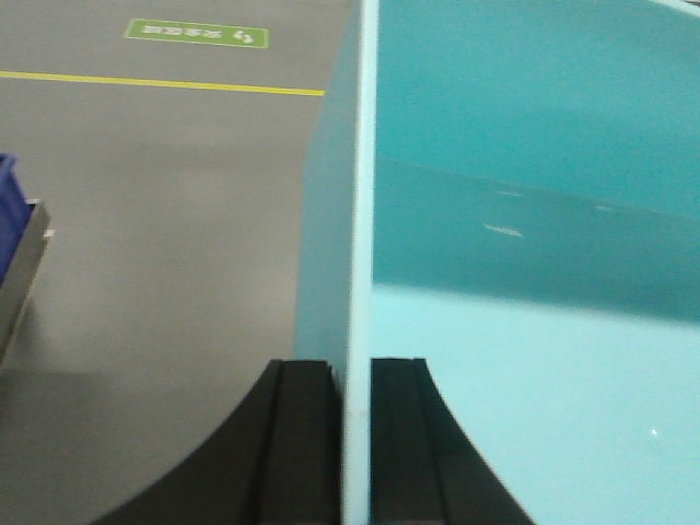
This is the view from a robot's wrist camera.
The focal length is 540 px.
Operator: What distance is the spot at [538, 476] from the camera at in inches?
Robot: about 7.9 inches
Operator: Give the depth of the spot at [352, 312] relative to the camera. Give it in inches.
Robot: about 4.3 inches
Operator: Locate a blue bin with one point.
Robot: [525, 220]
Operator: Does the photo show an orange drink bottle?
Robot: no
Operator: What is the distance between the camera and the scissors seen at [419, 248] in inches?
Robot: not in frame
